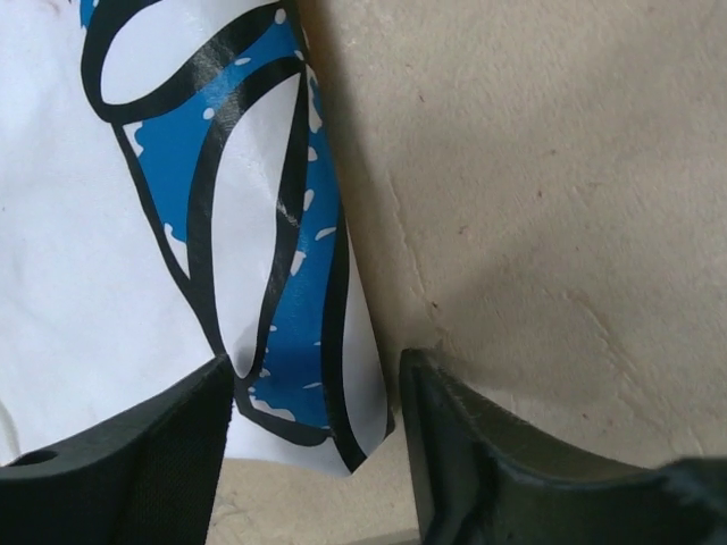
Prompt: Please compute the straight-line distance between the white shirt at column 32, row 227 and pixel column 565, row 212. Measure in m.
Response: About 0.198 meters apart.

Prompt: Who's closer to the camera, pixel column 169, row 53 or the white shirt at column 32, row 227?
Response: Should be pixel column 169, row 53.

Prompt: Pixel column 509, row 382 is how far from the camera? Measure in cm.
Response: 14.5 centimeters, roughly.

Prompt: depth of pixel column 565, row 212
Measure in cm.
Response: The depth is 12.3 centimeters.

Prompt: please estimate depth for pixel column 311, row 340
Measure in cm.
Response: 13.3 centimeters.

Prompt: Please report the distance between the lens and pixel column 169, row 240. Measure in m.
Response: The depth is 0.141 meters.

